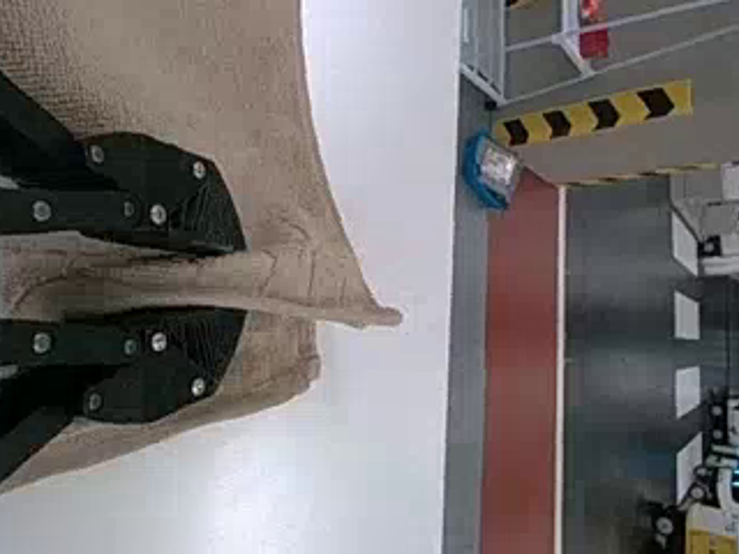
Estimate the distance from the camera to point 733,98. [cm] Answer in a sentence. -> It's roughly 163 cm from the lens.
Please determine how far apart point 305,345 and point 733,98 are. [cm] Tell me briefly. -> 198 cm
Point 509,271 or point 453,460: which one is nearer the camera? Answer in a sentence. -> I'd say point 453,460.
camera to point 460,474 distance pls
[cm] Tell me briefly. -> About 204 cm.
Tell me how far into the scene point 488,386 sits, measured from the camera. [cm] Answer in a sentence. -> I'd say 222 cm.
What distance is point 305,345 from the camera at? [cm] Tell me briefly. -> 30 cm or so.
Work out how far point 338,478 is from the camera's viewpoint. [cm] Tell me briefly. -> 34 cm from the camera.
I'm wondering how far point 460,474 is from point 453,460. [cm] Tell me briefly. -> ~8 cm
